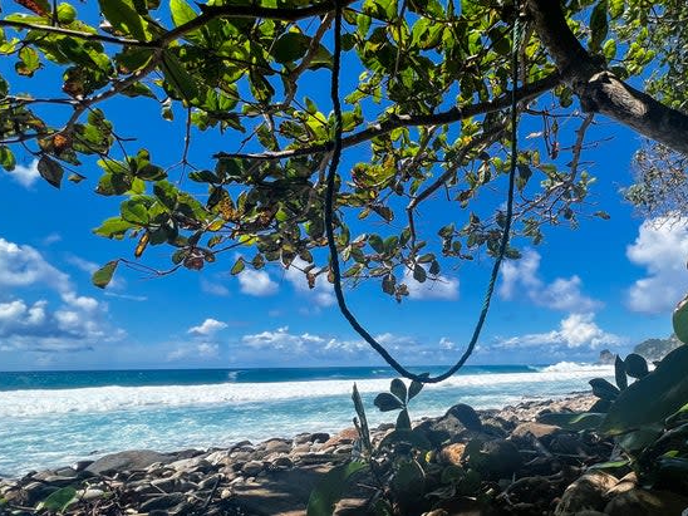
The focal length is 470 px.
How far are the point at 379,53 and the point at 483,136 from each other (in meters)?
0.71

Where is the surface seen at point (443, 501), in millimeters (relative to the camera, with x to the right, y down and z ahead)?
(302, 731, 1383)

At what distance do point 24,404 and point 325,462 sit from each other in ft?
42.3

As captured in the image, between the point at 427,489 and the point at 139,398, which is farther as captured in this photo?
the point at 139,398

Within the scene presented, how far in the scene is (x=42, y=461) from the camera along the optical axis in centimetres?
492

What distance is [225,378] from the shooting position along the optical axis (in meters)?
28.0

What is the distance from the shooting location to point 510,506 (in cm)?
130

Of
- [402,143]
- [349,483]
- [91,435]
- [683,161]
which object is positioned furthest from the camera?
[91,435]

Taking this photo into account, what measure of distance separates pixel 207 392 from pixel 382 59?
14970 mm

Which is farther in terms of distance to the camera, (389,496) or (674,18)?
(674,18)

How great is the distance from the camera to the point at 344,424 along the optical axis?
21.3 ft

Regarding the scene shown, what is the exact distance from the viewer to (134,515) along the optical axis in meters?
1.92

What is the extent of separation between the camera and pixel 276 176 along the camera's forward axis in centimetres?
185

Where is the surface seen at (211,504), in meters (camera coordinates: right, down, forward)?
(-0.51, 0.97, 1.89)

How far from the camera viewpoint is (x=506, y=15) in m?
1.42

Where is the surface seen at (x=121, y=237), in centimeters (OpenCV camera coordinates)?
(-80, -7, 176)

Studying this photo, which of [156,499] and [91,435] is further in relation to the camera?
[91,435]

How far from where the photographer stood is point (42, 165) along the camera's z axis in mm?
1513

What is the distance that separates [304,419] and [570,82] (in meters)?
7.05

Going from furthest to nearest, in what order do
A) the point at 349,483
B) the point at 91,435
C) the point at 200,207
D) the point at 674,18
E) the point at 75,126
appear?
the point at 91,435
the point at 674,18
the point at 200,207
the point at 75,126
the point at 349,483

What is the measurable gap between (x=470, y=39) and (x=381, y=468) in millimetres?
1679

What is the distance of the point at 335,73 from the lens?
0.68 m

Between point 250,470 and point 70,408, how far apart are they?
10939 millimetres
